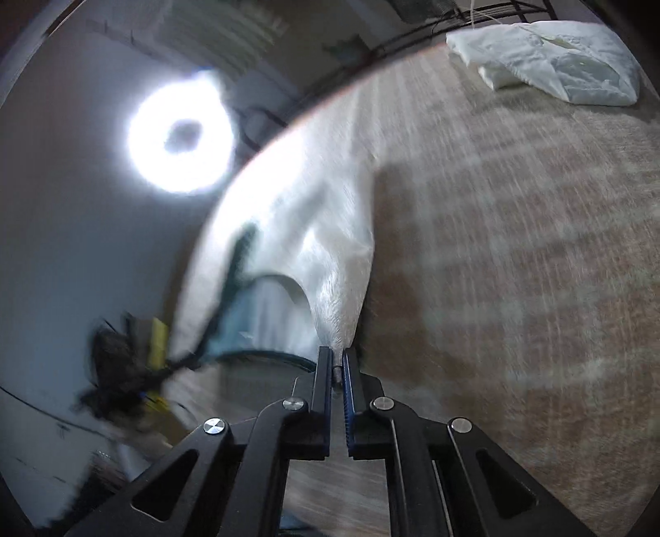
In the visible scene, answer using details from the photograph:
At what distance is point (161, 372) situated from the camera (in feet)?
0.848

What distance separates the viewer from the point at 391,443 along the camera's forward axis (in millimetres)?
64

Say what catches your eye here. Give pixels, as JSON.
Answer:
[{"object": "ring light", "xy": [181, 131]}]

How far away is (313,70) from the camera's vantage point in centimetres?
101.7

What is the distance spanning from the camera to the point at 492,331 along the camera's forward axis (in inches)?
4.58

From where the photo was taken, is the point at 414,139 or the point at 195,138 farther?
the point at 195,138

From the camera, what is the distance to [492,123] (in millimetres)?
153

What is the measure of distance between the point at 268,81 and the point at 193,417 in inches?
63.25

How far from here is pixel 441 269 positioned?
0.150 meters

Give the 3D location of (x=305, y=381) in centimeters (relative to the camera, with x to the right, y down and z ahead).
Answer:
(-1.1, 3.9, 10.0)

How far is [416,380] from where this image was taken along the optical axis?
0.136m

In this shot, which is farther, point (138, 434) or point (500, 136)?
point (138, 434)

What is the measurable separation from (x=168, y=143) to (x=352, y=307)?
680 mm

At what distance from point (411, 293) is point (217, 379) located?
0.273 metres

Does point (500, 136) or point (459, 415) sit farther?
point (500, 136)

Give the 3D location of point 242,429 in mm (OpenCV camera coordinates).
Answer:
(-29, 47, 70)

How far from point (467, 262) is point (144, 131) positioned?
750 millimetres

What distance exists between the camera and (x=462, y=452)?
0.177 feet
